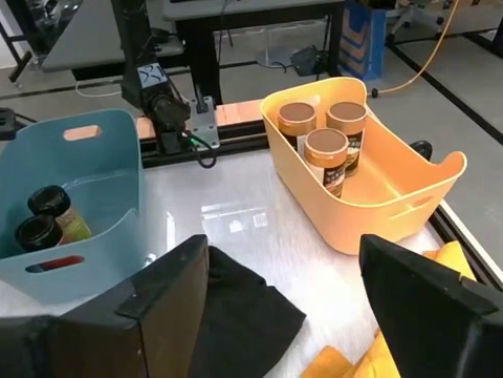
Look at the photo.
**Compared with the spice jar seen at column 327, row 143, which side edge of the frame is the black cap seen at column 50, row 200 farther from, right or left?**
right

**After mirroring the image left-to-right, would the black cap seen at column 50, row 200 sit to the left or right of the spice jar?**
right

